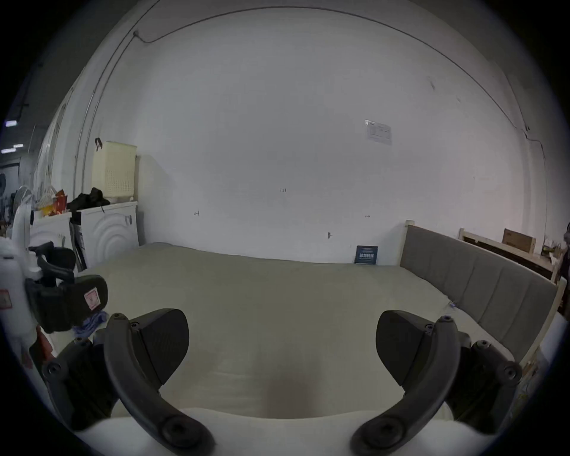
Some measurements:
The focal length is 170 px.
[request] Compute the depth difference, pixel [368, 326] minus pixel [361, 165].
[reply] About -563 mm
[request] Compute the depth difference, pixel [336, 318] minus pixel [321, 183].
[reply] About -542 mm
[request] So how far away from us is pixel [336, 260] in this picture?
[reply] About 1178 mm
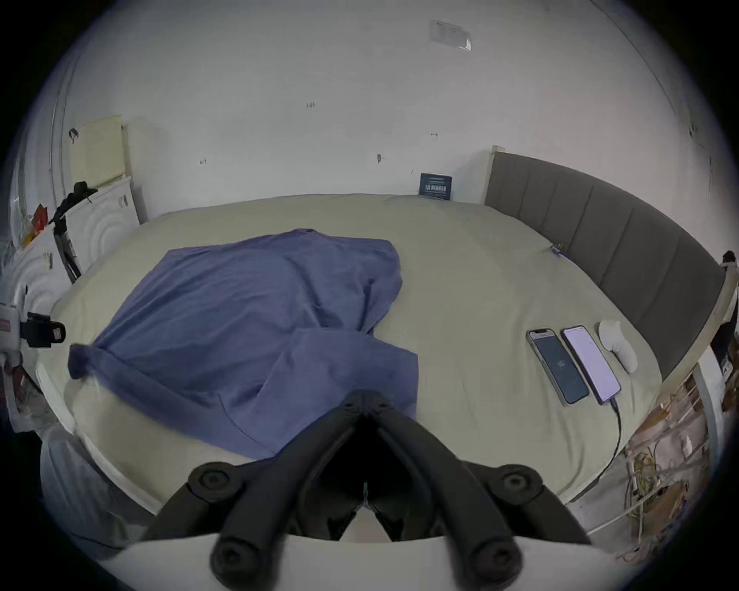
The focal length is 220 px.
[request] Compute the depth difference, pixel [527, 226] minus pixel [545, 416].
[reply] About 473 mm
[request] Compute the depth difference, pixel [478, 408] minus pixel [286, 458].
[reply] About 154 mm
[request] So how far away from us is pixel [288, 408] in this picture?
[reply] About 163 mm
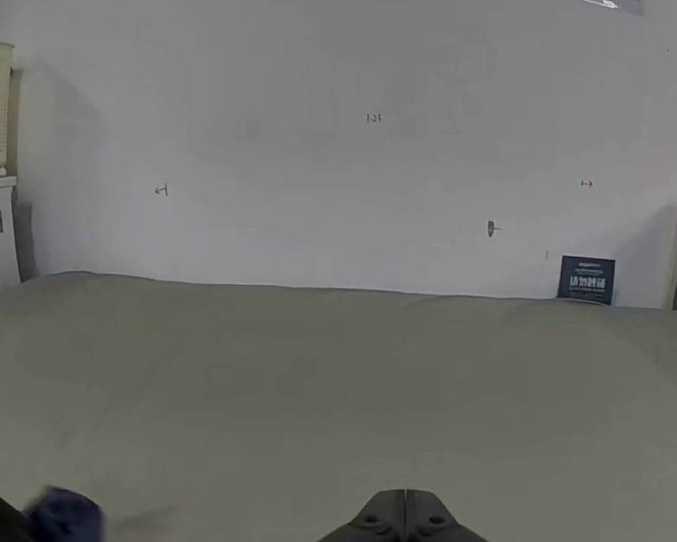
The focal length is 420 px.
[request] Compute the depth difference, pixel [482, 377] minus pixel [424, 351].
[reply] About -107 mm
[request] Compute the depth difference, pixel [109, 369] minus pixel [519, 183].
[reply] About -448 mm
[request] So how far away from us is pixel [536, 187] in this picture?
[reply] About 1063 mm
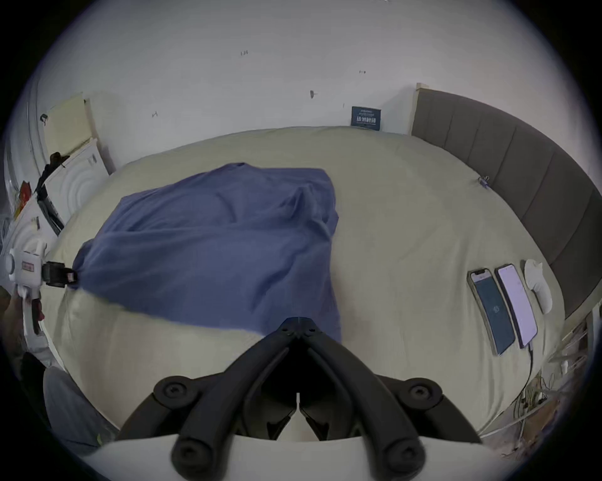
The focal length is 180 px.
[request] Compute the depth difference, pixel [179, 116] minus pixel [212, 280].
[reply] About 533 mm
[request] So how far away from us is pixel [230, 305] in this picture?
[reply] About 181 mm
